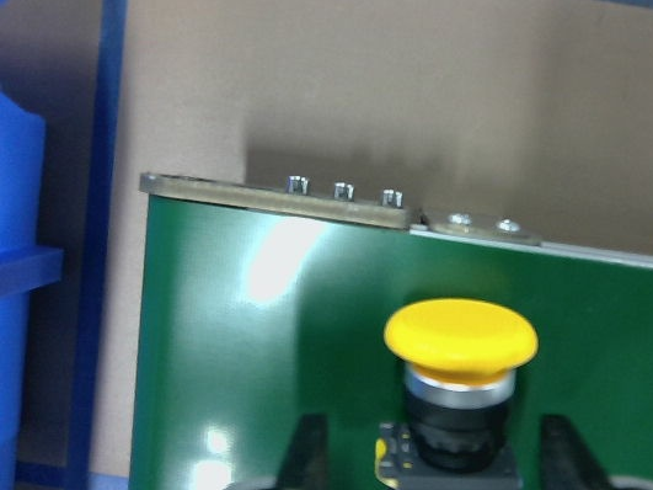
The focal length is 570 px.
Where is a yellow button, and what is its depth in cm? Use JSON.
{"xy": [458, 340], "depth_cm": 16.4}
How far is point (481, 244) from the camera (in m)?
0.178
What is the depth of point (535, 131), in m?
0.243
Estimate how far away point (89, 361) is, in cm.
25.7
